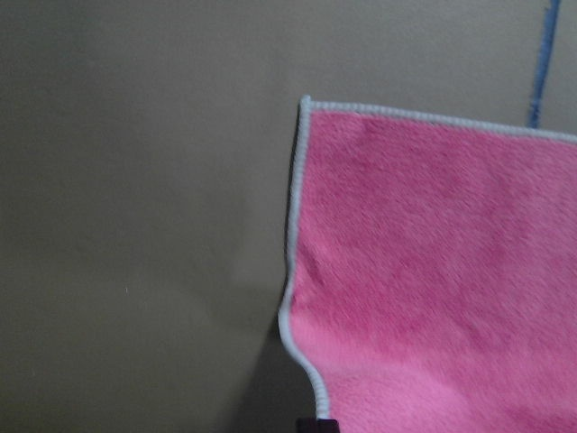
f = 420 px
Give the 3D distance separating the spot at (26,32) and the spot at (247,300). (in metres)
Estimated: 0.189 m.
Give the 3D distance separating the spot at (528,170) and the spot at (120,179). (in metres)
Estimated: 0.240 m.
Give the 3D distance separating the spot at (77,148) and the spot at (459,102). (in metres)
Estimated: 0.221 m.
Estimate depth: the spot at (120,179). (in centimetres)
23.2 cm.
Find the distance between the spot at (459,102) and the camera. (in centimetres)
It's roughly 25.1 cm from the lens.
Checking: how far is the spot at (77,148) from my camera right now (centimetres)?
About 22.9 cm.
